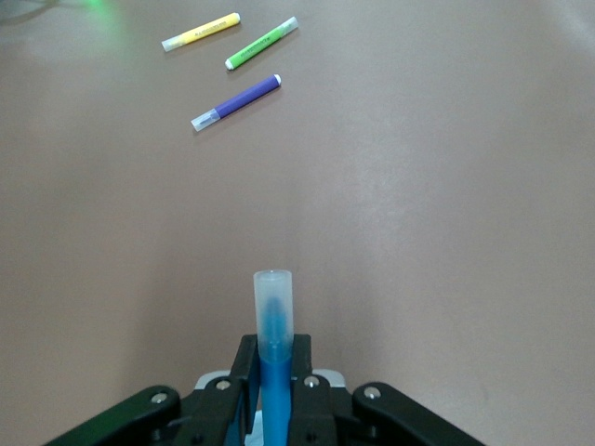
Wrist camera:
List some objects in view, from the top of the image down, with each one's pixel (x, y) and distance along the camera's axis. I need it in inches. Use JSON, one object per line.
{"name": "yellow marker", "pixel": [229, 20], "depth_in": 22.5}
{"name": "green marker", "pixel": [271, 37], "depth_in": 20.9}
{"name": "purple marker", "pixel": [271, 83], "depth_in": 18.7}

